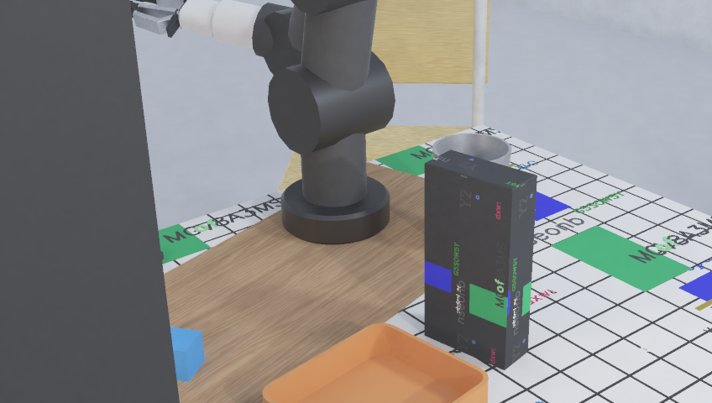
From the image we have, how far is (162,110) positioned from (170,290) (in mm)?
2912

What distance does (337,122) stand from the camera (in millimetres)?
1060

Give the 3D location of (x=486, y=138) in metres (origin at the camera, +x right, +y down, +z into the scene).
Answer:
(0.138, -0.067, 1.090)

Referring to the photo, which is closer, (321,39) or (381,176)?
(321,39)

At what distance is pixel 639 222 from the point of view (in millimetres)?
1149

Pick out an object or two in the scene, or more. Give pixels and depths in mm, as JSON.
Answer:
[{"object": "box", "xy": [479, 256], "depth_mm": 873}]

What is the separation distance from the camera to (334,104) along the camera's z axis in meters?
1.053

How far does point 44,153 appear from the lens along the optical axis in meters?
0.549

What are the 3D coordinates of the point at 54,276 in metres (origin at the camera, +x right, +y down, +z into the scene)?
(-0.170, 0.042, 0.578)

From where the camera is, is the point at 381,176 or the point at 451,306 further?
the point at 381,176

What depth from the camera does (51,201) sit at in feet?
1.841

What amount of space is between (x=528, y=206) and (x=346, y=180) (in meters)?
0.303

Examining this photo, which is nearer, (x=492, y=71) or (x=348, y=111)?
(x=348, y=111)

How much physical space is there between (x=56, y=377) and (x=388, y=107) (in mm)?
578

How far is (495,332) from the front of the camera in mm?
890

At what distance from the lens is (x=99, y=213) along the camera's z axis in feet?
1.900

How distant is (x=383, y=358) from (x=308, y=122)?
0.275 m

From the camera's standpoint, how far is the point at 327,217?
3.615ft
